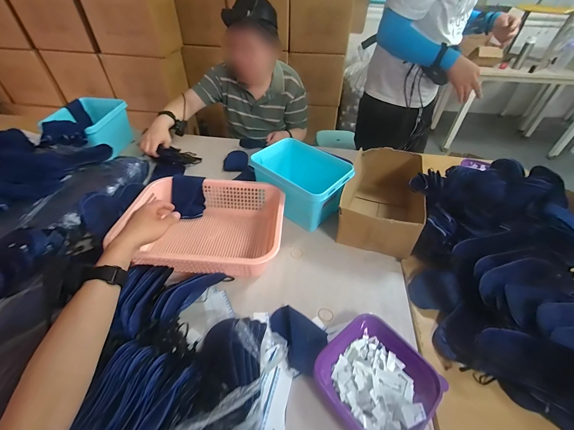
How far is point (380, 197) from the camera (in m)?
0.703
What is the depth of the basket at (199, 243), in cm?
68.2
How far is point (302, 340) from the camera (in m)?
0.511
